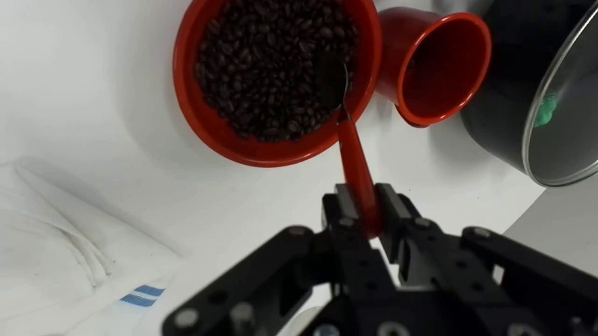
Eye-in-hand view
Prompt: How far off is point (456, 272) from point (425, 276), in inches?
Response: Around 0.4 inches

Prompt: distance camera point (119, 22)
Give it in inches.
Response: Around 9.6 inches

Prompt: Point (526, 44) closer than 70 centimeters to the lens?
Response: Yes

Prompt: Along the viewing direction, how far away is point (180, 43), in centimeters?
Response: Around 21.4 centimeters

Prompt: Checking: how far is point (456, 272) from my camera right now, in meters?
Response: Around 0.095 meters

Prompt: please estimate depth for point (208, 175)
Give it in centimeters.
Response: Around 33.7 centimeters

